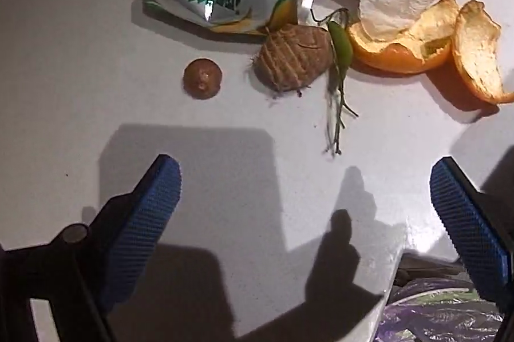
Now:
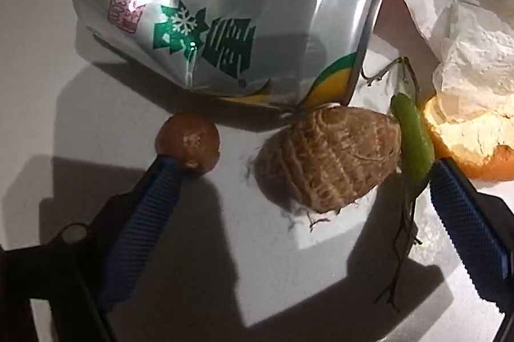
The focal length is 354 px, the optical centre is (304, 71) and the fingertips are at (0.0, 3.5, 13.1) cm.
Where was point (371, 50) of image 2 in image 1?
[317, 1]
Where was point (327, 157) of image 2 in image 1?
[284, 47]
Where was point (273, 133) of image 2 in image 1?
[260, 54]
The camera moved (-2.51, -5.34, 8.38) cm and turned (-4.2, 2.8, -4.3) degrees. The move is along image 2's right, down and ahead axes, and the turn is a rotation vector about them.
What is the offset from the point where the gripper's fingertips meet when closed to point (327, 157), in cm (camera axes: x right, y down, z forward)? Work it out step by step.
Same point in image 1: (284, 47)
Lens distortion: small
Corrected for the turn = (284, 47) rotated by (4.2, -2.8, 4.3) degrees = (269, 19)
Disparity in y = 19 - 157 = -138 px
Pixels from centre = 19 - 71 = -52 px
Depth = (focal length * move down - pixels from centre * move ahead) / disparity = (354 * (-5.34) - (-52) * 8.38) / (-138) = (-1890.36 - (-435.76)) / (-138) = -1454.6 / (-138) = 10.5 cm
Right of the camera = (x - centre x) * depth / focal length = (327 - 304) * 10.5 / 354 = 0.7 cm
Down from the camera = (y - centre y) * depth / focal length = (157 - 71) * 10.5 / 354 = 2.6 cm
From the fingertips = (right, down, depth) - fingertips = (0.7, 2.6, 10.5) - (0.0, 3.5, 13.1) = (0.7, -0.9, -2.6) cm
Between the fingers? maybe
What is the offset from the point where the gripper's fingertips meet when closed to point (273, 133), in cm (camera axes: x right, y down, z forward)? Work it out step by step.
Same point in image 1: (260, 54)
Lens distortion: small
Corrected for the turn = (260, 54) rotated by (4.2, -2.8, 4.3) degrees = (244, 24)
Disparity in y = 24 - 133 = -109 px
Pixels from centre = 24 - 71 = -47 px
Depth = (focal length * move down - pixels from centre * move ahead) / disparity = (354 * (-5.34) - (-47) * 8.38) / (-109) = (-1890.36 - (-393.86)) / (-109) = -1496.5 / (-109) = 13.7 cm
Right of the camera = (x - centre x) * depth / focal length = (273 - 304) * 13.7 / 354 = -1.2 cm
Down from the camera = (y - centre y) * depth / focal length = (133 - 71) * 13.7 / 354 = 2.4 cm
From the fingertips = (right, down, depth) - fingertips = (-1.2, 2.4, 13.7) - (0.0, 3.5, 13.1) = (-1.2, -1.1, 0.6) cm
Between the fingers? maybe
